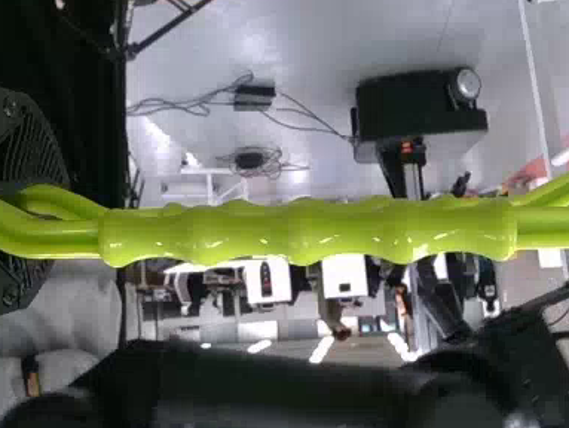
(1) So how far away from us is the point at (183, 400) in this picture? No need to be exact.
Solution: 38 centimeters
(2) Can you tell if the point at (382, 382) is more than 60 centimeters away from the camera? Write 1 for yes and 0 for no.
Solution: 0
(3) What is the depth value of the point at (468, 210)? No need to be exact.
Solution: 15 centimeters
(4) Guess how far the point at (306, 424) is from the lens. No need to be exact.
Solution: 38 centimeters
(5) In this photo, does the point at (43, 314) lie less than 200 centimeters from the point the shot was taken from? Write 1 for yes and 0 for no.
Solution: 1
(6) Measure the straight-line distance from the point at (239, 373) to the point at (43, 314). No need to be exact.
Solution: 86 centimeters
